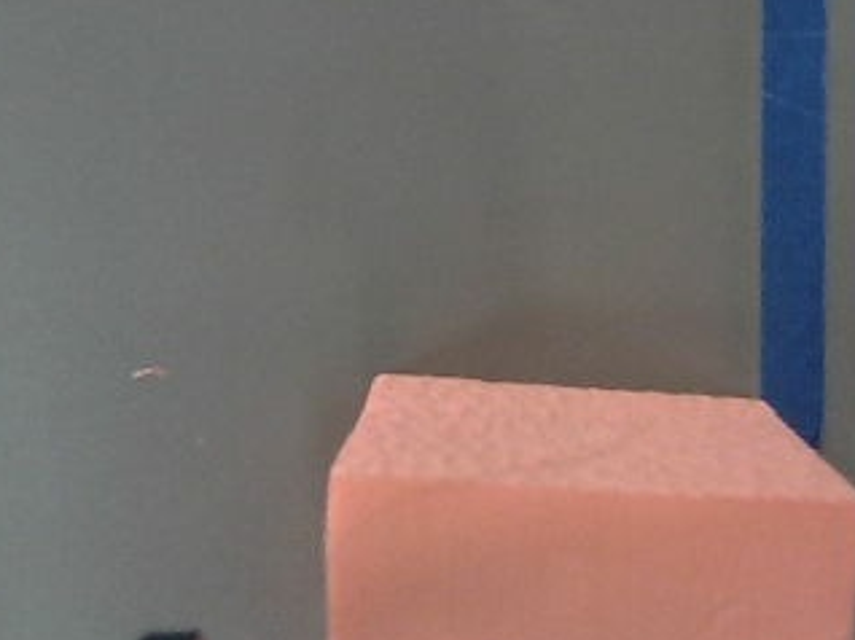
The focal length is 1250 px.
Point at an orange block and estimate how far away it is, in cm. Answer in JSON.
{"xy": [592, 590], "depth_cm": 13.0}
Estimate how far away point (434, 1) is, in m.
0.185
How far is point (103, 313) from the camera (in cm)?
18.7
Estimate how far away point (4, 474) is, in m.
0.188
